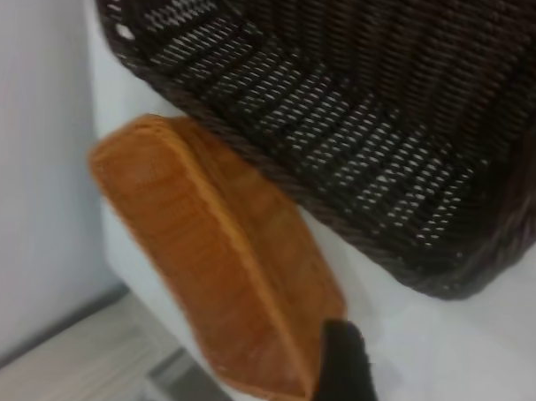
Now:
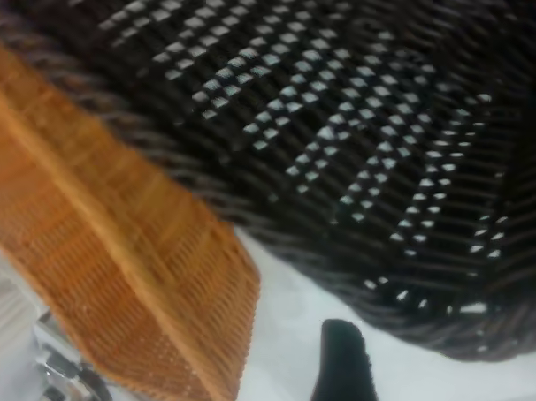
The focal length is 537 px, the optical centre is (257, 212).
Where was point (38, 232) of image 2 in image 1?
[188, 265]
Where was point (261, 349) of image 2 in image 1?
hidden
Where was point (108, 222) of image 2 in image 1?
[246, 241]
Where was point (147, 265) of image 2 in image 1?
[267, 274]
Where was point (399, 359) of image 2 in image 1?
[454, 375]
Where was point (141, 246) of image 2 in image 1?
[264, 262]
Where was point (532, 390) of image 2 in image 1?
out of view
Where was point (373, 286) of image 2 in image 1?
[393, 252]
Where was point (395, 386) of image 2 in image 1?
out of view
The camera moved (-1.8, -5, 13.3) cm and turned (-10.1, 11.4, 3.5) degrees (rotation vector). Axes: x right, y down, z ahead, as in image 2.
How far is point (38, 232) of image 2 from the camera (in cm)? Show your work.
In image 1: (188, 265)
Lens distortion: small
Without the rotation = (188, 265) rotated by (10.1, -11.4, -3.5) degrees = (76, 178)
Shift in y = 178 - 232 = -54 px
Pixels from centre = 178 - 212 = -34 px
Depth = (focal length * move down - pixels from centre * move ahead) / shift = (537 * (-5) - (-34) * 13.3) / (-54) = (-2685 - (-452.2)) / (-54) = -2232.8 / (-54) = 41.3 cm
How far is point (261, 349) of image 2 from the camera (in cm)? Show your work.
In image 1: hidden, so can't triangulate
Depth ≈ 44.2 cm
